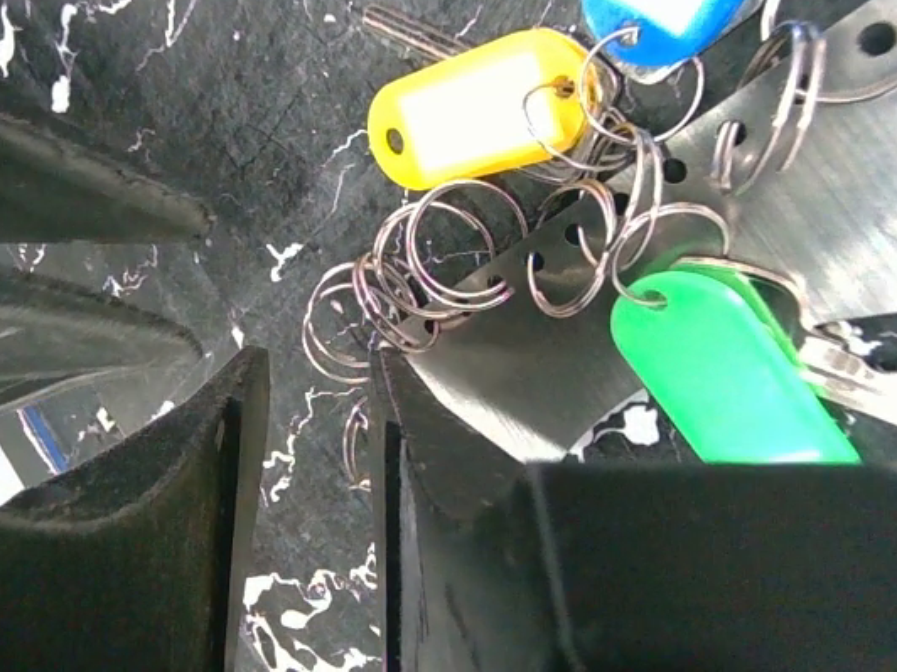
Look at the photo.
Question: If a sheet were pulled sideways across the picture so it covered the green key near (710,361) before the yellow-tagged key near (452,115), which side would it come from, left or right?
A: right
B: left
Answer: A

Question: Seen from the reverse side of a transparent slide of this photo, which side of the green key near (710,361) is the yellow-tagged key near (452,115) on: right or left?
A: right
B: left
Answer: A

